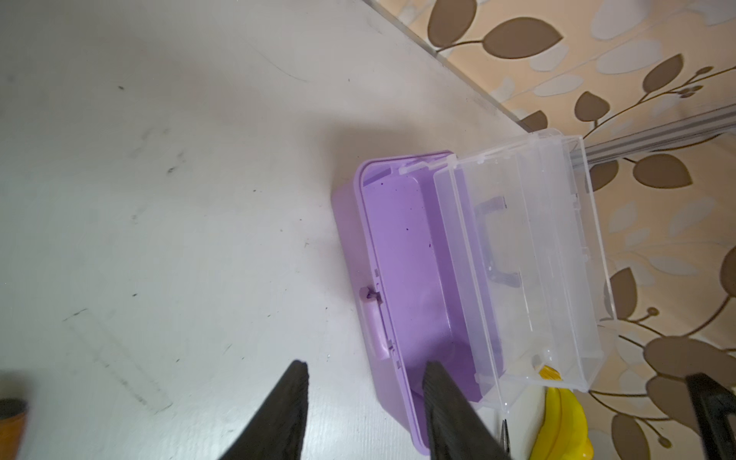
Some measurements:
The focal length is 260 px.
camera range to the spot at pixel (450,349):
36.5 cm
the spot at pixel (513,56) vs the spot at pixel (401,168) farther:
the spot at pixel (513,56)
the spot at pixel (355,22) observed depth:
33.0 cm
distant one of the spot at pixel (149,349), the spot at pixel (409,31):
the spot at pixel (409,31)
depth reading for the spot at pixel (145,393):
19.0 cm
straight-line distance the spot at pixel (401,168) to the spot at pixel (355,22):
20.6 cm
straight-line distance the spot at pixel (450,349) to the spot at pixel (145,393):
33.7 cm
